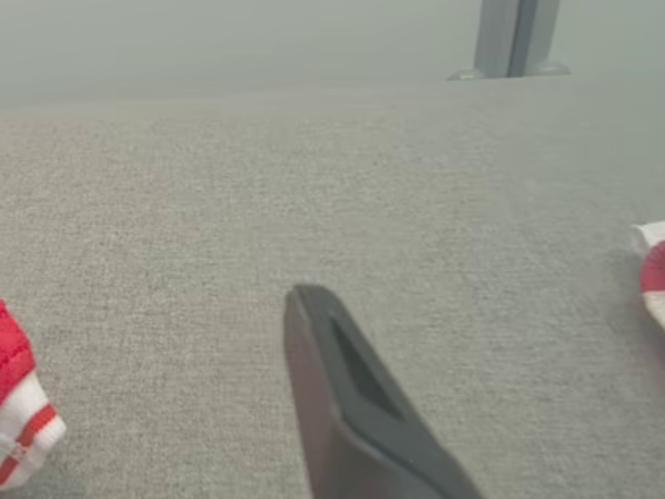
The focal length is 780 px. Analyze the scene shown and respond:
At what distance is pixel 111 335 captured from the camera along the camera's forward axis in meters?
0.256

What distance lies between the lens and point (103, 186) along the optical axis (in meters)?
0.329

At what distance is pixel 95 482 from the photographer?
212 mm

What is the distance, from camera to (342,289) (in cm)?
28.1

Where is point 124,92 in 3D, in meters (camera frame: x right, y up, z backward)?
(-0.192, 0.147, -0.715)

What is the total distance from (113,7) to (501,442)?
0.554 meters

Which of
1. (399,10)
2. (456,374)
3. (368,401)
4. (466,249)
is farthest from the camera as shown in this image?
(399,10)

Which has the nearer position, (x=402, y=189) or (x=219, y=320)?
(x=219, y=320)

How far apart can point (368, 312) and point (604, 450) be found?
0.247 ft

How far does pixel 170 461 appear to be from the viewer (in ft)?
0.723

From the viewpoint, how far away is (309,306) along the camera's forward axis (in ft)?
0.326

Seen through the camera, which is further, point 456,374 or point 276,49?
point 276,49

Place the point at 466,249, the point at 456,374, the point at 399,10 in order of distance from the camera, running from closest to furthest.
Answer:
the point at 456,374 → the point at 466,249 → the point at 399,10

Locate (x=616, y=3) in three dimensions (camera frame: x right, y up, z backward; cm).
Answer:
(23.6, 21.1, -73.5)

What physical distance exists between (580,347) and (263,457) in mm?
103

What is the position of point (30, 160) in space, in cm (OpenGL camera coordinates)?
(-13.9, 4.1, -34.8)

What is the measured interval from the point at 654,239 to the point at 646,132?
0.107 meters

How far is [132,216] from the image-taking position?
12.22 inches

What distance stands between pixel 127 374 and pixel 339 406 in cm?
17.1

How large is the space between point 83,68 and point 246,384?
536 mm

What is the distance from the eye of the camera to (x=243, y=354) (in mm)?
254

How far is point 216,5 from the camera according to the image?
2.230 feet
